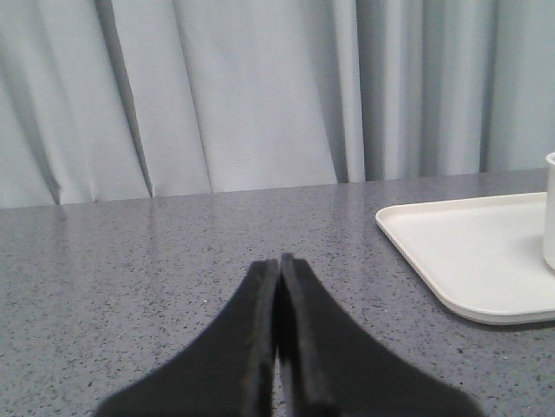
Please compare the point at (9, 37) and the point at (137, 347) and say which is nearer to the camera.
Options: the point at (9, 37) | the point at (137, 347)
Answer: the point at (137, 347)
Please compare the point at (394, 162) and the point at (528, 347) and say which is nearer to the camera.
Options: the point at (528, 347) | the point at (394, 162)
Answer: the point at (528, 347)
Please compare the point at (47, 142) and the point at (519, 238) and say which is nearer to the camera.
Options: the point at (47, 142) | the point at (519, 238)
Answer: the point at (519, 238)
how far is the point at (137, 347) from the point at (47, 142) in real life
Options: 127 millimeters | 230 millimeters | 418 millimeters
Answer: 418 millimeters
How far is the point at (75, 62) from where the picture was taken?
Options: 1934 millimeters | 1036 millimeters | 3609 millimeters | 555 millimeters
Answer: 555 millimeters
